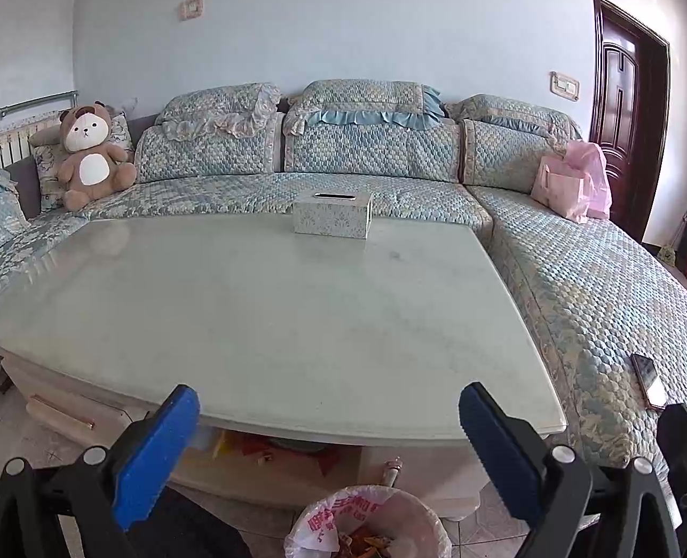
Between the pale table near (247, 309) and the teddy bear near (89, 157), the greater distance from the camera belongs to the teddy bear.
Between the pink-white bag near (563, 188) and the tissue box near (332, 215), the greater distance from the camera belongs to the pink-white bag.
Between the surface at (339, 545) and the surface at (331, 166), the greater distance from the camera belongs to the surface at (331, 166).
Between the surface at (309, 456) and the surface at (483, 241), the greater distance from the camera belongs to the surface at (483, 241).
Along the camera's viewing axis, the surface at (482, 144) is 4.8 ft out.
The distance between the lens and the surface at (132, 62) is 5.3 ft.
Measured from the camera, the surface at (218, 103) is 5.2 ft away.
